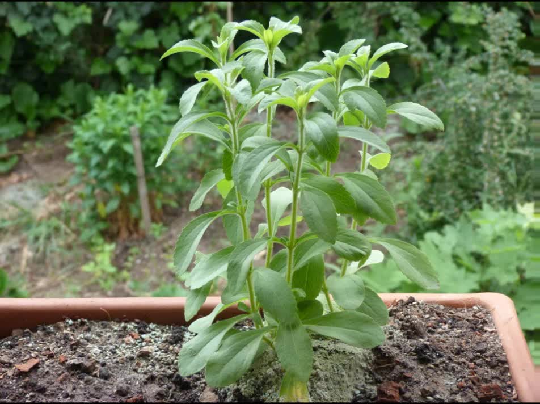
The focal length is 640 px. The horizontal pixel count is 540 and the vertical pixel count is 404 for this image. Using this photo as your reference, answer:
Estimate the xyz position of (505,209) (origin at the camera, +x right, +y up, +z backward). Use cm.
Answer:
(101, -3, -278)

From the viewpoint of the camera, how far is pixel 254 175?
37.6 inches

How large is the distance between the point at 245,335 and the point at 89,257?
7.61 ft

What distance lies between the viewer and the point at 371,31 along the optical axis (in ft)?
12.9

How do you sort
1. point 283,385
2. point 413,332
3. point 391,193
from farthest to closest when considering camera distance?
point 391,193 → point 413,332 → point 283,385

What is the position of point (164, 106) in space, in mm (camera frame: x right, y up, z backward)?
(-571, 513, -3480)

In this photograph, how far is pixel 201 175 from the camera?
3689 mm

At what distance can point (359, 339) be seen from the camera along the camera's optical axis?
107 cm

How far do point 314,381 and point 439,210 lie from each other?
1879 millimetres

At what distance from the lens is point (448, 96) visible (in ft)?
9.73

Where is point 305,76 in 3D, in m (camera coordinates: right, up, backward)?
(0.06, 0.21, -1.07)

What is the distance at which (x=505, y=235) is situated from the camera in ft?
7.75

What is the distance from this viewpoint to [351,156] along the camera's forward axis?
151 inches

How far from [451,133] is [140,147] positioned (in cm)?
150

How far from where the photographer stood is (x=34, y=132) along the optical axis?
14.1 feet

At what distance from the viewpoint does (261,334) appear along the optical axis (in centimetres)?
110

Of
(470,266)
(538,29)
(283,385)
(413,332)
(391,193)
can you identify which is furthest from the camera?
(391,193)

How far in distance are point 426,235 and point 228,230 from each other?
1439 millimetres

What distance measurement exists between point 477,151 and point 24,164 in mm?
2720

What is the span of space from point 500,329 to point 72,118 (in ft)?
12.3

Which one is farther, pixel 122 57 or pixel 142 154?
pixel 122 57

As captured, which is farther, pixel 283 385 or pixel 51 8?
pixel 51 8

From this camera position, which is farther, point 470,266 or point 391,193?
point 391,193
